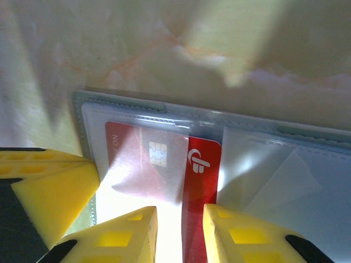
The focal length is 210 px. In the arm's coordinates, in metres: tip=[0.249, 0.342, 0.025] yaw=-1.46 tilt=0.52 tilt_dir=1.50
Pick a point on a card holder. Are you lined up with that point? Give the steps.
Card holder: at (307, 165)
Where the gripper would land: (185, 210)
Error right in the image ≈ 0.043 m
Error up in the image ≈ 0.030 m
Image right, in the arm's axes = (cos(yaw), sin(yaw)) = (cos(-1.46), sin(-1.46)) = (0.111, -0.994)
Image up, in the arm's axes = (-sin(yaw), cos(yaw)) = (0.994, 0.111)
Move = error right × image right + error up × image up = 0.043 × (0.111, -0.994) + 0.030 × (0.994, 0.111) = (0.035, -0.039) m
Goal = tip + move = (0.249, 0.342) + (0.035, -0.039) = (0.284, 0.303) m
Distance to move = √(0.035² + (-0.039)²) = 0.052 m
Lined up (within 0.02 m)? 0.052 ≥ 0.02, so no
